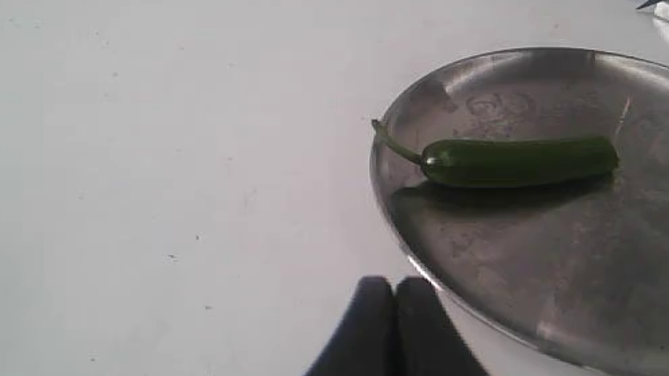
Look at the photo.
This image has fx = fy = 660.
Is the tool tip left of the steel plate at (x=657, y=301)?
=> yes
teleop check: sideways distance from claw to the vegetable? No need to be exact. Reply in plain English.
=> Looks like 3 inches to the right.
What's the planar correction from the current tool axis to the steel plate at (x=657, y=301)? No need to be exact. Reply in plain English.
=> You'd move 5 inches to the right and 4 inches down.
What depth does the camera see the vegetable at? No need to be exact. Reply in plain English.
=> 14 inches or so.
